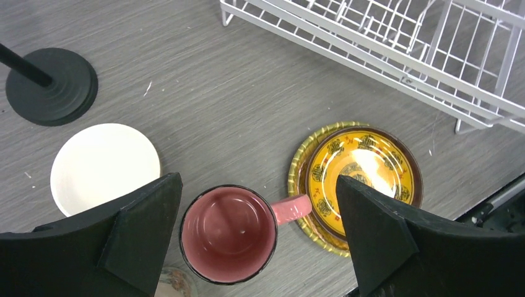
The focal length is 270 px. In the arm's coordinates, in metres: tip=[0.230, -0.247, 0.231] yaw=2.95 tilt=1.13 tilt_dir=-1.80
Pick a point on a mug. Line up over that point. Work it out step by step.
Mug: at (230, 219)
Spot straight below the gripper: (247, 198)
Error right in the picture ≈ -0.018 m
Error up in the picture ≈ -0.019 m
Picture right, in the arm's axes = (cos(yaw), sin(yaw)) = (cos(2.95), sin(2.95)) = (-0.982, 0.190)
Picture up, in the arm's axes = (-sin(yaw), cos(yaw)) = (-0.190, -0.982)
Move = error right × picture right + error up × picture up = -0.018 × (-0.982, 0.190) + (-0.019) × (-0.190, -0.982) = (0.021, 0.015) m
Goal = tip + move = (0.230, -0.247) + (0.021, 0.015) = (0.251, -0.232) m
Distance to move = √(0.021² + 0.015²) = 0.026 m
Already lined up (within 0.02 m)? 0.026 ≥ 0.02, so no
